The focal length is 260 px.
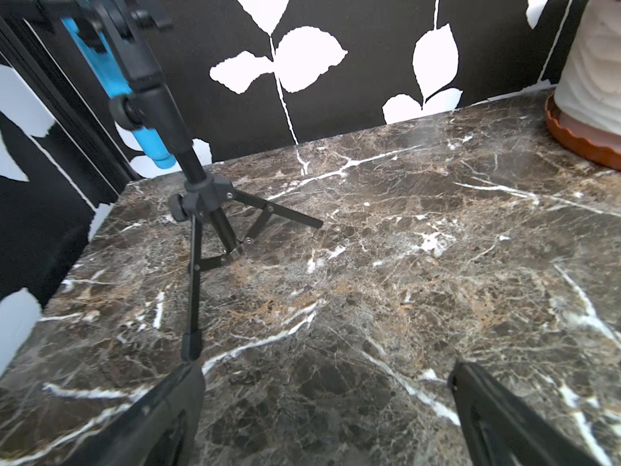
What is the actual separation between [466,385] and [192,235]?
0.197 metres

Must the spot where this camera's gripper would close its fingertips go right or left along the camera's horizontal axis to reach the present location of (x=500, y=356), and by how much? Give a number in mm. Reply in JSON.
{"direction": "right", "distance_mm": 122}

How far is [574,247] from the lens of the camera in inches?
8.25

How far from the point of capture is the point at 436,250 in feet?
0.778

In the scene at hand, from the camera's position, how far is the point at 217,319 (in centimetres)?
23.7

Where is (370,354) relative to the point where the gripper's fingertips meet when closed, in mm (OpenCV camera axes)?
(38, 35, 93)

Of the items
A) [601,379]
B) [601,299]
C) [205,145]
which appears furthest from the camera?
[205,145]

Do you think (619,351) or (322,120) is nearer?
(619,351)

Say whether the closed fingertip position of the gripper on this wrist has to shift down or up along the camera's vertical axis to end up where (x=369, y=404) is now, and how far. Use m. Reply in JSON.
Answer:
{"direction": "down", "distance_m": 0.056}

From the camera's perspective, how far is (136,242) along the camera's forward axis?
1.111ft

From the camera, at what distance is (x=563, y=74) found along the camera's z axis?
0.287m

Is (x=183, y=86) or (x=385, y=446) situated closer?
(x=385, y=446)

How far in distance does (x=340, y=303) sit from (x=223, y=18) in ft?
1.193

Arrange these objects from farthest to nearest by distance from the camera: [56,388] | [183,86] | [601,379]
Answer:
[183,86], [56,388], [601,379]

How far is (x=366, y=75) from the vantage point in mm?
395

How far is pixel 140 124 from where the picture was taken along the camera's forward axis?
0.602 feet

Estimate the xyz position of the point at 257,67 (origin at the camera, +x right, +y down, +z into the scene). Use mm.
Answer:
(-75, -225, 379)

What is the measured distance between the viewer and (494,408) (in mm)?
71

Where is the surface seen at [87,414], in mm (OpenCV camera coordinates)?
(-163, 125, 207)

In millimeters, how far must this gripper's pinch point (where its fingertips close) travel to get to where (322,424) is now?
98

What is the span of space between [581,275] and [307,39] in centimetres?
39.6

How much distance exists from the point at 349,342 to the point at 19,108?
18.50 inches

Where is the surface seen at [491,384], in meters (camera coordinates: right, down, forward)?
(0.055, 0.043, 0.076)

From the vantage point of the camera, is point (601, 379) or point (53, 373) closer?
point (601, 379)

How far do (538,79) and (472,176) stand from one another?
0.955 ft

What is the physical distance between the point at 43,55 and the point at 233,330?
41.7 centimetres

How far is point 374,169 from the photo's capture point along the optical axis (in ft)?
1.121
